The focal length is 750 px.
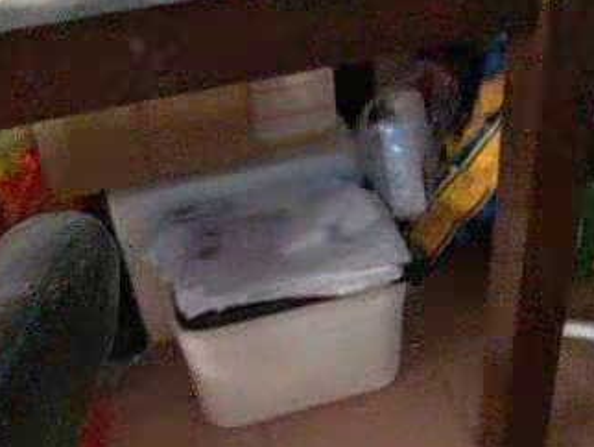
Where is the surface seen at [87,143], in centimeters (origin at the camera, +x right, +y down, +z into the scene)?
(-29.1, -11.2, 104.7)

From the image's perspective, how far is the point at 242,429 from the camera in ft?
3.551

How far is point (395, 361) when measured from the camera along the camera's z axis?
107.7cm

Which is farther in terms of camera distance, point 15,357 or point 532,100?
point 532,100

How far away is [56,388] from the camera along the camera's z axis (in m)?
0.079

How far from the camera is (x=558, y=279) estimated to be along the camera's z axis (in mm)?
768

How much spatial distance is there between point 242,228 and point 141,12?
21.01 inches

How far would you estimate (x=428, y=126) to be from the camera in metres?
1.083

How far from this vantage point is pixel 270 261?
0.961 m

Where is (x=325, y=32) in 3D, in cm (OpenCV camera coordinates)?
(2.1, -13.9, 54.5)

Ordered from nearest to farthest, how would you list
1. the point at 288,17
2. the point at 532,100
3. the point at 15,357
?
the point at 15,357, the point at 288,17, the point at 532,100

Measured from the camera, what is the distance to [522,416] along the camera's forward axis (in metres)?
0.886

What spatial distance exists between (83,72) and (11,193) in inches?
25.07

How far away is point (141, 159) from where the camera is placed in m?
1.076

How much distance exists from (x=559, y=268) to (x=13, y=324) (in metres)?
0.748

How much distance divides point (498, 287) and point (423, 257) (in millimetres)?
330

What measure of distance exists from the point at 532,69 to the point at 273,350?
0.521 m

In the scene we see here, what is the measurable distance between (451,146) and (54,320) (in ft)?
3.276

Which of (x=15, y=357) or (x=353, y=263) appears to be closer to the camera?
(x=15, y=357)

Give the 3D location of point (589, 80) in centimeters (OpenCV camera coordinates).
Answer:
(24.9, -12.2, 63.1)

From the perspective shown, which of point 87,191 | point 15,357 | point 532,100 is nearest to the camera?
point 15,357

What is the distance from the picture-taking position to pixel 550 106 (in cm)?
63.7

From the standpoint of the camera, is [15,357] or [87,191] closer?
[15,357]
